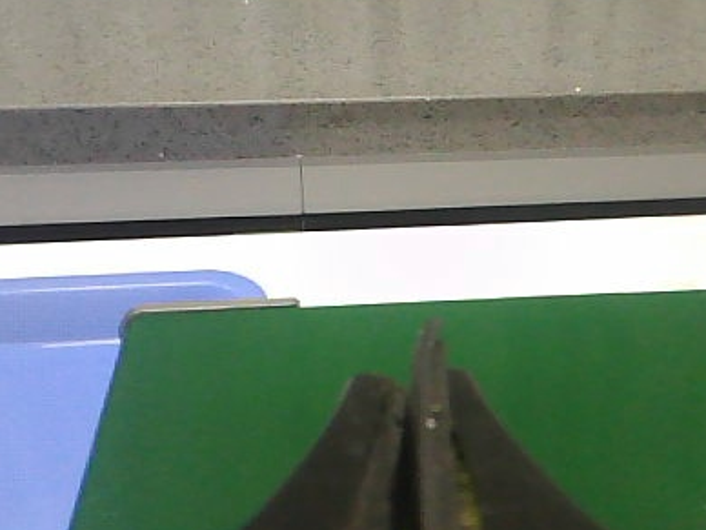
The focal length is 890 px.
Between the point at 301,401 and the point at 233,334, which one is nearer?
the point at 301,401

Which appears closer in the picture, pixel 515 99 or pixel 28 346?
pixel 28 346

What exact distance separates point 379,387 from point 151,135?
470mm

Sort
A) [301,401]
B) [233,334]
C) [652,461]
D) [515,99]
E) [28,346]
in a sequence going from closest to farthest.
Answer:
[652,461], [301,401], [233,334], [28,346], [515,99]

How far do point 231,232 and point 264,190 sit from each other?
41 mm

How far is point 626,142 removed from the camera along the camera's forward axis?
569 mm

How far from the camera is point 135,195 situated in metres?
0.581

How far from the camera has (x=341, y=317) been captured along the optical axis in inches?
15.95

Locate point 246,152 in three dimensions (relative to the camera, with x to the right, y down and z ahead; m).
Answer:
(-0.066, -0.071, 0.562)

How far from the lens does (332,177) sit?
0.578m

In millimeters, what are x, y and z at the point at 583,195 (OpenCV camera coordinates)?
(155, -47, 596)

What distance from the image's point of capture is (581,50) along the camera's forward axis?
24.12 inches

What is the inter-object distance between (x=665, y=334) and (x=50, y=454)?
11.26 inches

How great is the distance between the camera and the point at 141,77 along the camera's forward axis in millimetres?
571

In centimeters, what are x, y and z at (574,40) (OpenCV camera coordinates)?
(15.8, -16.0, 62.7)

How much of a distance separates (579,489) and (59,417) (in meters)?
0.259

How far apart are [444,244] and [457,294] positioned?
0.054 meters

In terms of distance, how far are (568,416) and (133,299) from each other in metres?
0.249

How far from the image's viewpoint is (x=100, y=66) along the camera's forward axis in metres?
0.586

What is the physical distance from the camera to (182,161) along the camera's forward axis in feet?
1.848

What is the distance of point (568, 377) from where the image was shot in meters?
0.369

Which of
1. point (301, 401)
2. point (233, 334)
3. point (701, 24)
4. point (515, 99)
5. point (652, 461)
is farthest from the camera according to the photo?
point (701, 24)

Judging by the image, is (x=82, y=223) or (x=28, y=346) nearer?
(x=28, y=346)
